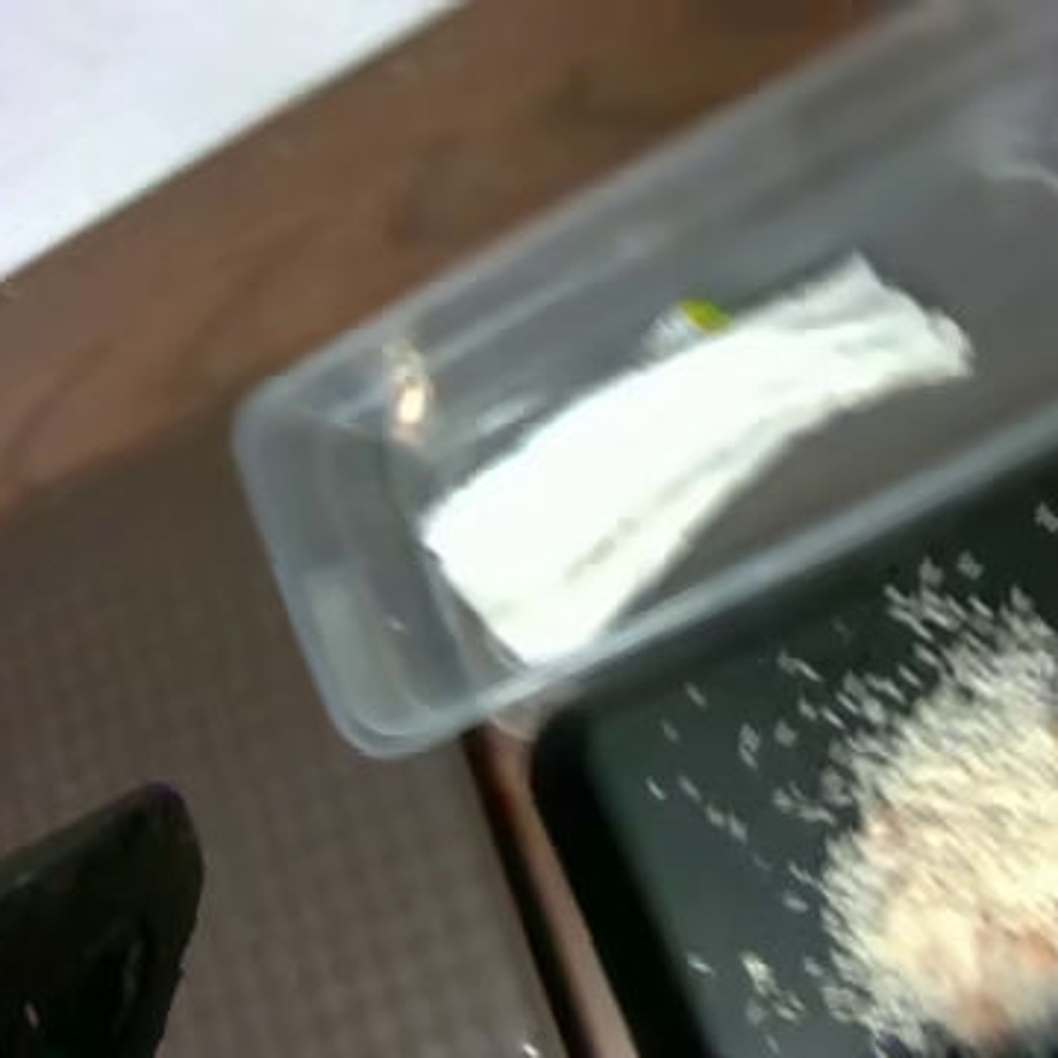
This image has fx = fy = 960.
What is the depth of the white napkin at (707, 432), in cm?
35.2
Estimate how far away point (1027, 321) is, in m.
0.353
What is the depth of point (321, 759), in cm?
40.5
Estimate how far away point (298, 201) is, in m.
0.450
